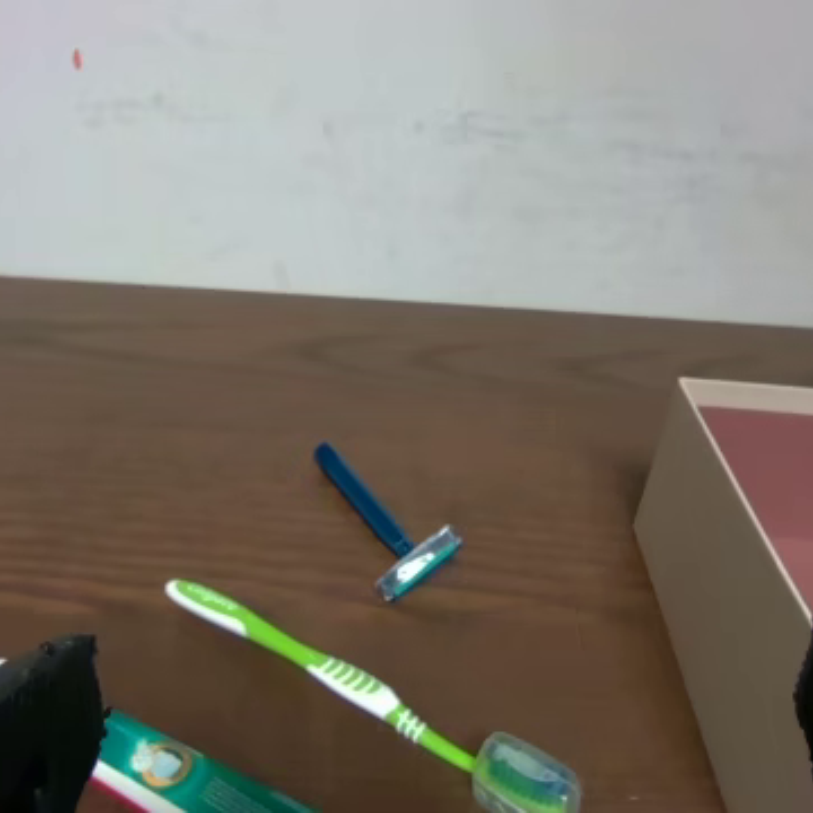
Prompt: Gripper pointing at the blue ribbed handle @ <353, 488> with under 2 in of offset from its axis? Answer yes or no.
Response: No.

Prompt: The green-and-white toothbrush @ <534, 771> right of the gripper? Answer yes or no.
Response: Yes.

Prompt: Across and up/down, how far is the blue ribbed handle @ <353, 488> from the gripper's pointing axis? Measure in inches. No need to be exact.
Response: 2 in to the left, then 5 in down.

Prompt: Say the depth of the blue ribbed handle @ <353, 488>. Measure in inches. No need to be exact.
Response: 15 in.

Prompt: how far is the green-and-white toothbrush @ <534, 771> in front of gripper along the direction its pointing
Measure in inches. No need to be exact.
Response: 4 in.

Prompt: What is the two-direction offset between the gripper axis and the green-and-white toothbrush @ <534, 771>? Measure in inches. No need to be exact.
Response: 1 in to the right, then 6 in down.

